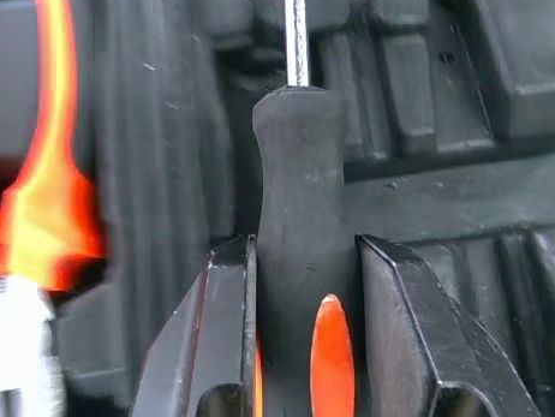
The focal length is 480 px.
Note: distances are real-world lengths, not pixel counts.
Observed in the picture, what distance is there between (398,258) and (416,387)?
0.023 m

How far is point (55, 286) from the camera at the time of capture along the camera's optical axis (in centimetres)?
10.1

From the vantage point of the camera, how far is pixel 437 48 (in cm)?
11.2

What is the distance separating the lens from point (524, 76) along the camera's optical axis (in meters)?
0.104

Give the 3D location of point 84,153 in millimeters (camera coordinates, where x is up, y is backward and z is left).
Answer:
(12, -105, 43)

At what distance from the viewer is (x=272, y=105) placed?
8.6 centimetres

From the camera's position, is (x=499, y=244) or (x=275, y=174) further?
(x=499, y=244)

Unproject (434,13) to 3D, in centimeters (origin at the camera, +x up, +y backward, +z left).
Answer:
(4.6, -11.3, -3.7)

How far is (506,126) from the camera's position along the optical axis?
0.108 m

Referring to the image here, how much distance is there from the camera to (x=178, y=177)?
0.100 meters

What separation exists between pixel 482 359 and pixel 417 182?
6.3 centimetres

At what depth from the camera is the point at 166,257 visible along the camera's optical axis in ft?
0.317

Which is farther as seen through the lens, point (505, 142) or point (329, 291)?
point (505, 142)

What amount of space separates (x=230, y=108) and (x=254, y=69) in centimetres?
1.2

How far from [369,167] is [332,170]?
0.030m

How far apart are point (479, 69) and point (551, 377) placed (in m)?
0.069

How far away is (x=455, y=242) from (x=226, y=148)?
0.057 m

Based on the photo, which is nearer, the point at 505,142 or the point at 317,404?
the point at 317,404

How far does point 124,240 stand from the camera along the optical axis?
98 mm

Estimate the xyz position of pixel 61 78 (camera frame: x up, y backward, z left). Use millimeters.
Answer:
(30, -108, 49)

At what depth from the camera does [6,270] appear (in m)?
0.100
